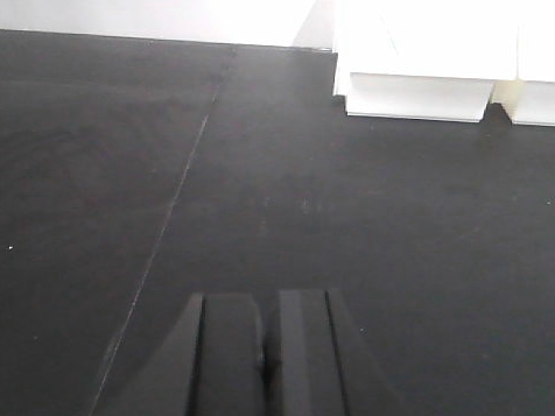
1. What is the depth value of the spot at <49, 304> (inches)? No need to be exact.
Approximately 13 inches.
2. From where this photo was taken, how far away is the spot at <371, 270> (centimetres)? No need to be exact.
37 centimetres, roughly.
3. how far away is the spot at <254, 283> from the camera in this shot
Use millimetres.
Maybe 360 millimetres.
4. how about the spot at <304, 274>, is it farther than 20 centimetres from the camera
Yep.
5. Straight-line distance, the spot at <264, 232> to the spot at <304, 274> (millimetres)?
Looks like 51 millimetres.
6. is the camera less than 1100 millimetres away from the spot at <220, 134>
Yep.
